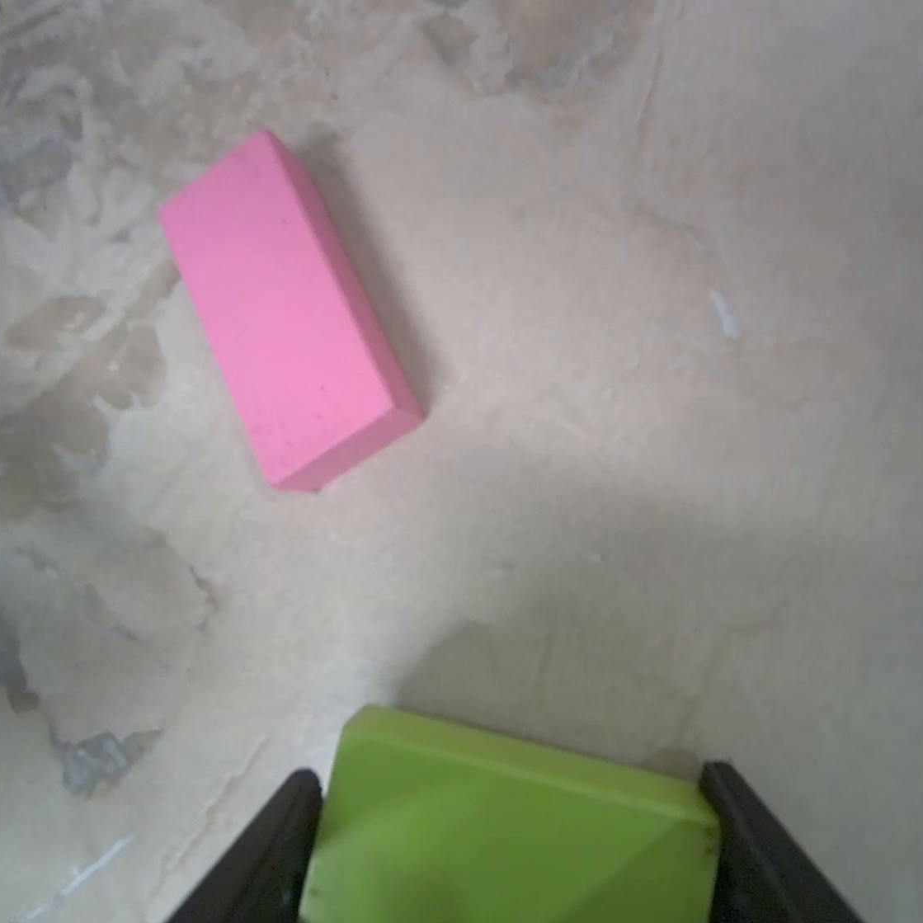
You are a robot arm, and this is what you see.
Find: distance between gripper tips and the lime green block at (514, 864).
1.2 centimetres
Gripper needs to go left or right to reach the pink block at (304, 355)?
Left
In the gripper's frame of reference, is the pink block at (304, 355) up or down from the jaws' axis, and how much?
6.2 centimetres up
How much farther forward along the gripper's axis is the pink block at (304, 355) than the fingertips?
4.0 centimetres
